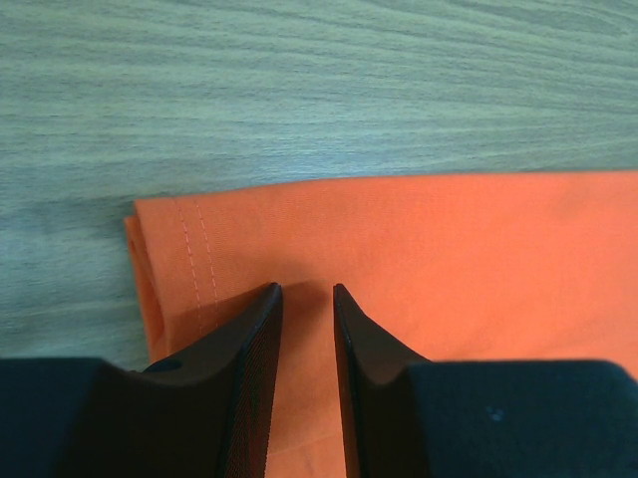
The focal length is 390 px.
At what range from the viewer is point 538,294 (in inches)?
8.14

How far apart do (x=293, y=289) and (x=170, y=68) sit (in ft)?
0.299

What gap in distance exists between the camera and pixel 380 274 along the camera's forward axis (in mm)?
166

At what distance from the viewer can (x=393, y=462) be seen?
0.048 metres

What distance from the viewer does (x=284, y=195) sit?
0.476 ft

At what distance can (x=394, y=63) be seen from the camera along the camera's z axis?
0.172m

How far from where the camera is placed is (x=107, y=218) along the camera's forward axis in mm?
132

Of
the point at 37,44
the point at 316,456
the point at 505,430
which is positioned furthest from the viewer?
the point at 316,456

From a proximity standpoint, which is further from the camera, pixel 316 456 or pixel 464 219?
pixel 464 219

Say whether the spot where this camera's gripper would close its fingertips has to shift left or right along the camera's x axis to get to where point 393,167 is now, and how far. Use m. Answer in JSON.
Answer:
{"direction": "right", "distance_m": 0.038}

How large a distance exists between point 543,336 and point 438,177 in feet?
0.364

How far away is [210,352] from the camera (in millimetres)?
82

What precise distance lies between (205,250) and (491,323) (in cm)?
14.5

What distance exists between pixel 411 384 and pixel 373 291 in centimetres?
13.0

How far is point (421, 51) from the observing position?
17.7cm

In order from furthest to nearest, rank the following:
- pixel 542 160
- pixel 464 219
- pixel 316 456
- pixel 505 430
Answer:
pixel 542 160, pixel 464 219, pixel 316 456, pixel 505 430

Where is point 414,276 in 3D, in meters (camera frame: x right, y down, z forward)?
(0.041, 0.014, 0.174)

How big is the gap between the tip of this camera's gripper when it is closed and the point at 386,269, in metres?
0.038

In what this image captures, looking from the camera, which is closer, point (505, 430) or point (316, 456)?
point (505, 430)

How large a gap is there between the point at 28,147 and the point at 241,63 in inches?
3.04

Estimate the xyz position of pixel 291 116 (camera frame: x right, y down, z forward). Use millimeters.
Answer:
(-12, -51, 155)

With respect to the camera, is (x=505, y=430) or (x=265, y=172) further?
(x=265, y=172)

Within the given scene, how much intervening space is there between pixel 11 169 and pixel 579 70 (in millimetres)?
271

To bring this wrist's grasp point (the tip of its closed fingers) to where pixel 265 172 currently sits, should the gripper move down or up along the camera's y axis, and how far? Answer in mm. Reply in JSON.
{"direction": "up", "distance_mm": 44}

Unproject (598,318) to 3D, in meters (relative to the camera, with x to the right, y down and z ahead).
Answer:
(0.163, 0.044, 0.228)

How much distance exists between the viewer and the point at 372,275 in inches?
6.46

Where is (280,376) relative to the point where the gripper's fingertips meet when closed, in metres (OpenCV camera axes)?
(-0.010, 0.035, 0.000)
